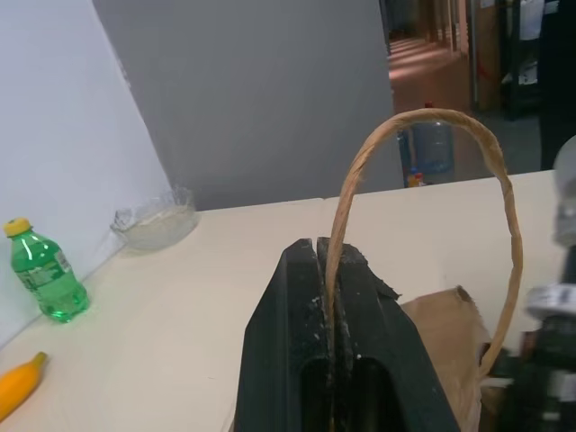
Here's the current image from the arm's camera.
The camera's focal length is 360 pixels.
(1) Does the spot at pixel (559, 379) fall at a range of less than 26 cm from the camera? Answer yes or no.
Solution: yes
(2) How far does the spot at pixel (69, 319) lie from the point of view of this shot? No need to be exact.
Solution: approx. 52 cm
(3) Need the camera-distance difference: the spot at pixel (66, 329) minus the spot at pixel (353, 293). No need to be exact.
Solution: approx. 44 cm
(4) The spot at pixel (158, 163) further away than the spot at pixel (36, 288)? Answer yes or no.
Solution: yes
(5) What's the distance from my viewpoint to the spot at pixel (159, 238)? No need to be exact.
Solution: approx. 65 cm
(6) How far does the spot at pixel (559, 379) sit from the spot at pixel (158, 163)? No need to be exact.
Solution: approx. 82 cm
(7) I'm wondering how far the spot at pixel (353, 293) is from the spot at pixel (159, 238). No need to be exact.
Solution: approx. 63 cm
